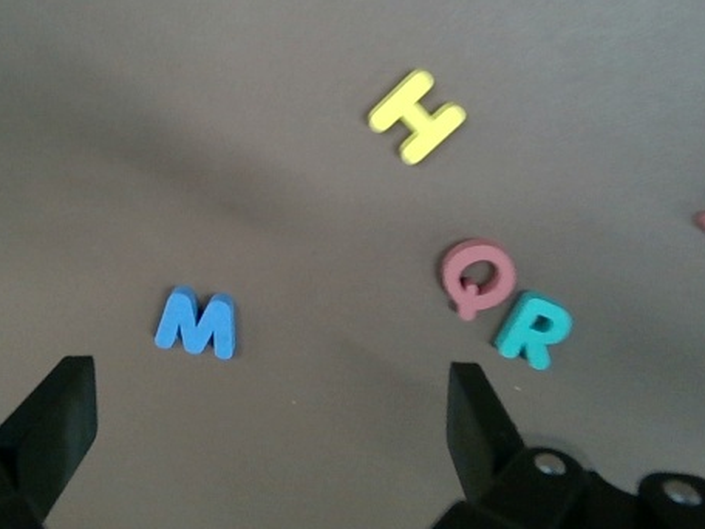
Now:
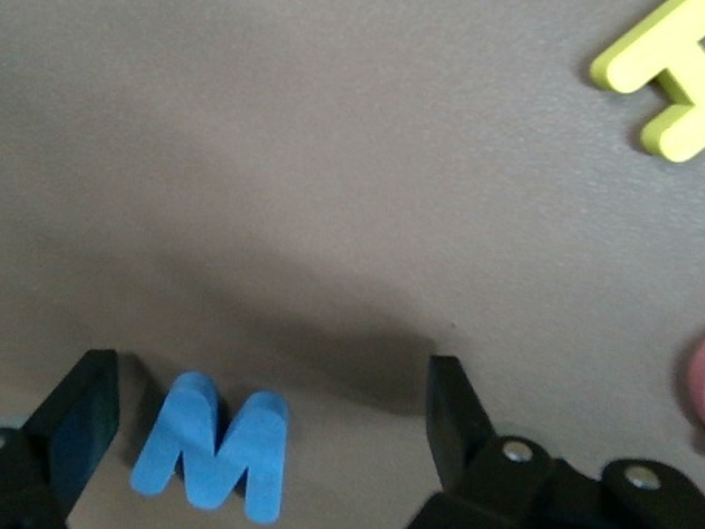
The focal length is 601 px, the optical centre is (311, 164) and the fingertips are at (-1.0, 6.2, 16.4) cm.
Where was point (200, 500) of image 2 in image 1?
[191, 349]
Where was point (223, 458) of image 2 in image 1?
[200, 328]
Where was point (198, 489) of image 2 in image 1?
[190, 344]
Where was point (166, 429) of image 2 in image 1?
[169, 314]
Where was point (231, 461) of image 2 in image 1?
[205, 329]
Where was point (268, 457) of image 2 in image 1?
[223, 325]
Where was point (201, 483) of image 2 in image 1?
[191, 341]
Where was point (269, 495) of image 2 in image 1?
[226, 344]
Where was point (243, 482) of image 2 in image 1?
[212, 339]
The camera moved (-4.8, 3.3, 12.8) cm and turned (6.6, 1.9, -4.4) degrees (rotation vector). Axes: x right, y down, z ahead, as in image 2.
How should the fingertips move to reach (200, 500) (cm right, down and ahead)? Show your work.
In image 1: (191, 349)
Lens distortion: small
Without the rotation = (191, 349) rotated by (-6.6, -1.9, 4.4) degrees = (147, 418)
Shift in y = 418 - 500 = -82 px
Pixels from centre = 418 - 164 = 254 px
Depth = (focal length × move down - pixels from centre × move ahead) / shift = (601 × 3.3 - 254 × 12.8) / (-82) = (1983.3 - 3251.2) / (-82) = -1267.9 / (-82) = 15.5 cm
Right of the camera = (x - centre x) × depth / focal length = (200 - 311) × 15.5 / 601 = -2.9 cm
Down from the camera = (y - centre y) × depth / focal length = (500 - 164) × 15.5 / 601 = 8.7 cm
From the fingertips = (right, down, depth) - fingertips = (-2.9, 8.7, 15.5) - (-1.0, 6.2, 16.4) = (-1.9, 2.5, -0.9) cm
Between the fingers? no
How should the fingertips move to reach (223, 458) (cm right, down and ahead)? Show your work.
In image 1: (200, 328)
Lens distortion: small
Without the rotation = (200, 328) rotated by (-6.6, -1.9, 4.4) degrees = (159, 396)
Shift in x = 159 - 223 = -64 px
Pixels from centre = 159 - 311 = -152 px
Depth = (focal length × move right - pixels from centre × move ahead) / shift = (601 × (-4.8) - (-152) × 12.8) / (-64) = (-2884.8 - (-1945.6)) / (-64) = -939.2 / (-64) = 14.7 cm
Right of the camera = (x - centre x) × depth / focal length = (223 - 311) × 14.7 / 601 = -2.2 cm
Down from the camera = (y - centre y) × depth / focal length = (458 - 164) × 14.7 / 601 = 7.2 cm
From the fingertips = (right, down, depth) - fingertips = (-2.2, 7.2, 14.7) - (-1.0, 6.2, 16.4) = (-1.2, 1.0, -1.7) cm
Between the fingers? yes
